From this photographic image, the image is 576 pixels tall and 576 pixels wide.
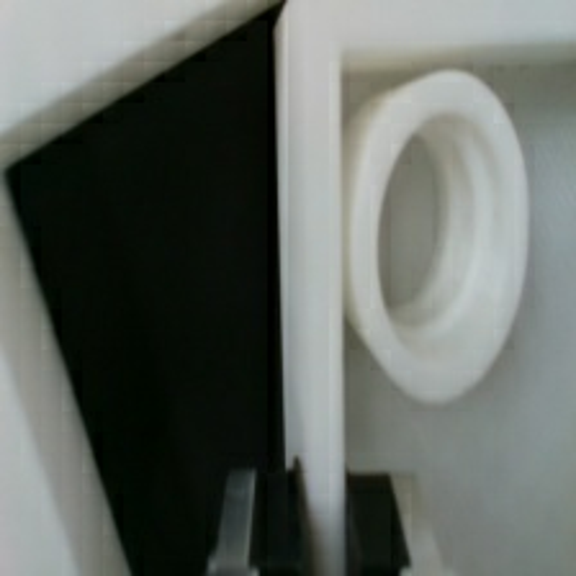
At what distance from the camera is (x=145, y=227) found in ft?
0.321

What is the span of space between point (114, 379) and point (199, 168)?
35 millimetres

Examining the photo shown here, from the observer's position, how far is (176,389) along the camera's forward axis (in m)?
0.104

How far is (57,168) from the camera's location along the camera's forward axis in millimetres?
91

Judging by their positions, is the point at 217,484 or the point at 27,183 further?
the point at 217,484

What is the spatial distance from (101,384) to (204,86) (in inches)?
1.88

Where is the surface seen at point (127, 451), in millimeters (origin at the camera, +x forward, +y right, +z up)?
(101, -41, -24)

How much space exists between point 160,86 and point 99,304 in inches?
1.28

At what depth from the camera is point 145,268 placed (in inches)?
3.89

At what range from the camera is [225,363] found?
0.352 feet

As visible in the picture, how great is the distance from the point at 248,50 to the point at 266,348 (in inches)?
1.74

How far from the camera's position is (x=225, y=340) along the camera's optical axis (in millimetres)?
107

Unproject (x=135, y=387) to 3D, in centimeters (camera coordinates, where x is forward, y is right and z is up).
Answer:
(10.1, -3.9, -1.4)

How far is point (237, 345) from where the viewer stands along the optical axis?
0.108 meters

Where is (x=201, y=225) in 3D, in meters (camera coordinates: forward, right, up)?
(0.102, -0.023, 0.008)

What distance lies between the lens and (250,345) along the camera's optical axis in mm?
109

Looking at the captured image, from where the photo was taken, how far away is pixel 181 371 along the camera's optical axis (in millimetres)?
104

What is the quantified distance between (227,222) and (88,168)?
3.2 centimetres

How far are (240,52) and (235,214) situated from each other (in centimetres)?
2.3
